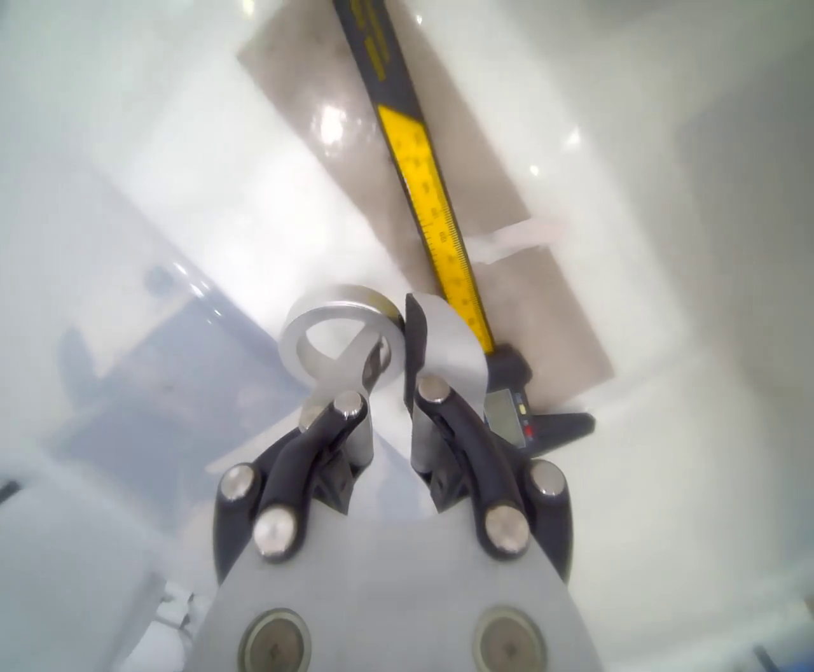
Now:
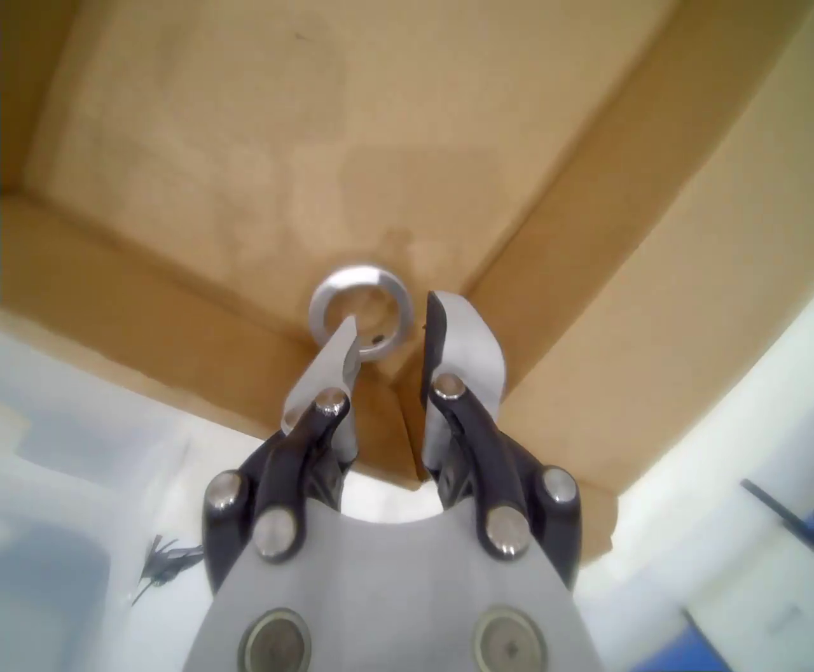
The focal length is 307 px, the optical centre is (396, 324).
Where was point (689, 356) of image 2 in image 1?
out of view
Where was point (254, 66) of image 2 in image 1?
out of view
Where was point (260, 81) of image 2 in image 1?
out of view
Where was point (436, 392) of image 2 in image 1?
on the gripper
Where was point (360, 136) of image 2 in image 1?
out of view
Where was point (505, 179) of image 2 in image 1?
out of view
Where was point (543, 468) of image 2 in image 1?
on the gripper
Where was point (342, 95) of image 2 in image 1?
out of view
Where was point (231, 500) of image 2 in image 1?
on the gripper
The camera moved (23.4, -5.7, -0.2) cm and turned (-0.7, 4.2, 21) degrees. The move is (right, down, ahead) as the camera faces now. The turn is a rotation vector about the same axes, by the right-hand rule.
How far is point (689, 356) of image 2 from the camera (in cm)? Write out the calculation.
In image 1: out of view, so can't triangulate
Depth by eye ≈ 16.6 cm
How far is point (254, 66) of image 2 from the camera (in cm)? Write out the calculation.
In image 1: out of view, so can't triangulate
Depth by eye ≈ 11.4 cm
